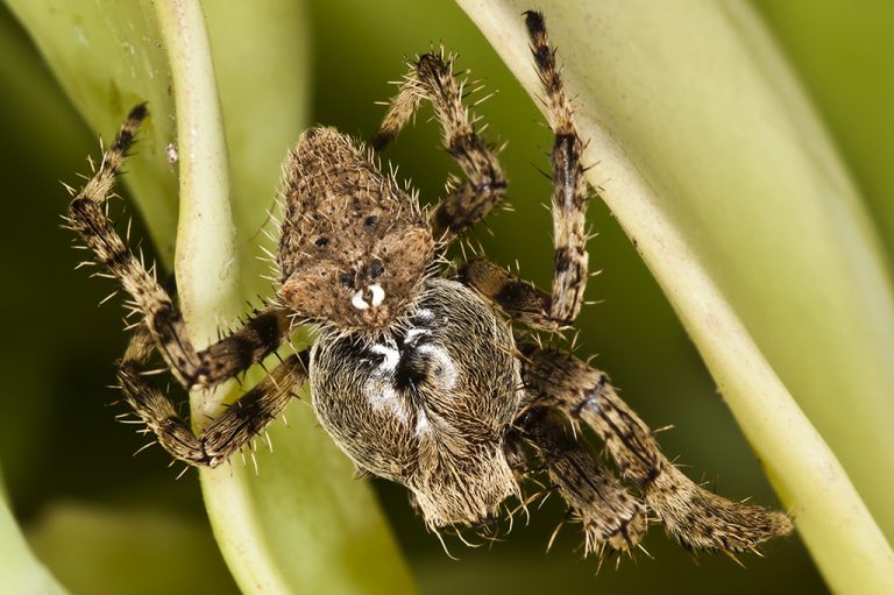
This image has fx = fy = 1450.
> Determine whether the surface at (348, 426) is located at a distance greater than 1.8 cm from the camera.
yes
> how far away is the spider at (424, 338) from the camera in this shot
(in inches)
1.4 in
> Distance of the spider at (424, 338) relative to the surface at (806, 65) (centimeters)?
1.1 cm
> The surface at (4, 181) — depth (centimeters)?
3.5 cm
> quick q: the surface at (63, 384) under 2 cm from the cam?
no
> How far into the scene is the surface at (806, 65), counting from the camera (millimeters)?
34 mm
